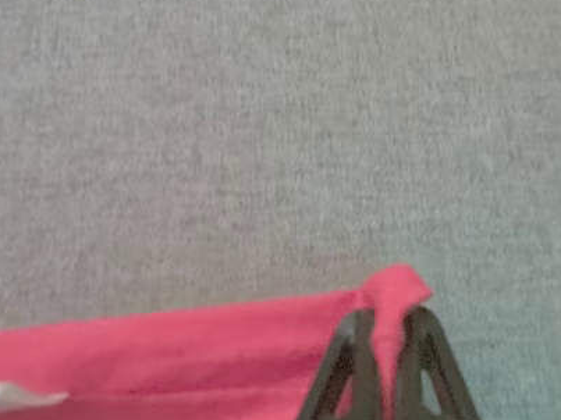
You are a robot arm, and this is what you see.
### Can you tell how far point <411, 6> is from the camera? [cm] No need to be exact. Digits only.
20

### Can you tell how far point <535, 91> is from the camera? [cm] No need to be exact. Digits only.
18

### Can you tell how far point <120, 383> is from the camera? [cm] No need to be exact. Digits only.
14

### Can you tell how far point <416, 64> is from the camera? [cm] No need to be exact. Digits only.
18

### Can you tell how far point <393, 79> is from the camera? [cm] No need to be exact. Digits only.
18

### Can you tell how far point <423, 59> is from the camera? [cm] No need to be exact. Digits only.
19

